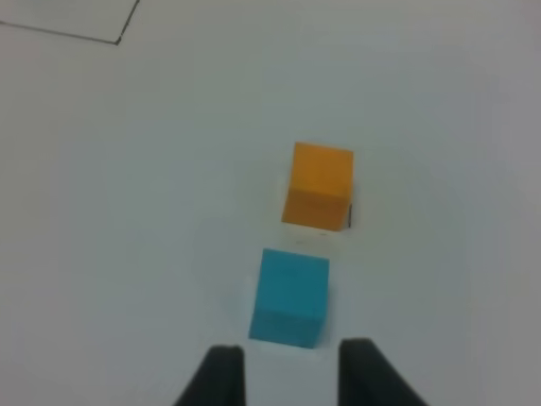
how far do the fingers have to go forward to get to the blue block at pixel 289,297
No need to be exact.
It's 8 inches.
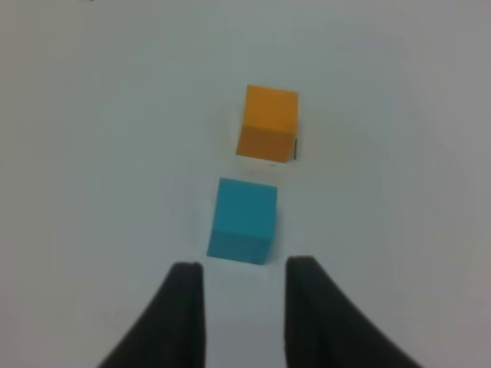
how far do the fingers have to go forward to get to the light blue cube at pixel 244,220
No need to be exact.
It's 8 inches.
